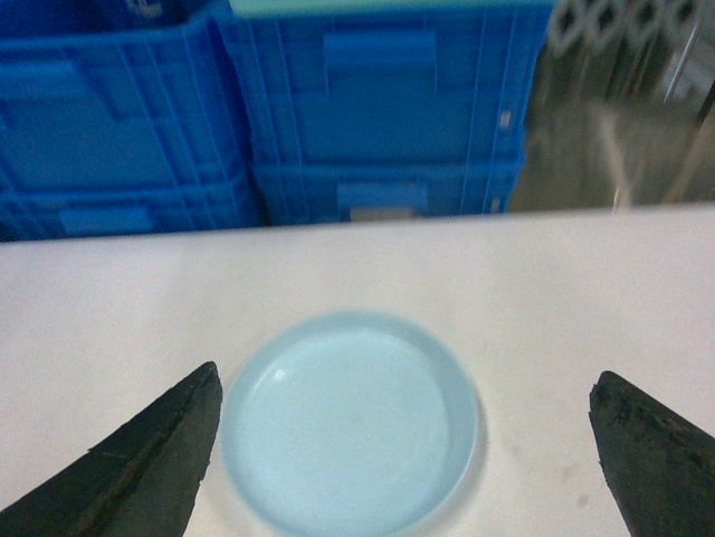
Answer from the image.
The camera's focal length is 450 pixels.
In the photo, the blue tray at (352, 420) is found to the left of the gripper.
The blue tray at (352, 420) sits 339mm from the camera.
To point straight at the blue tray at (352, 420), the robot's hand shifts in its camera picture down.
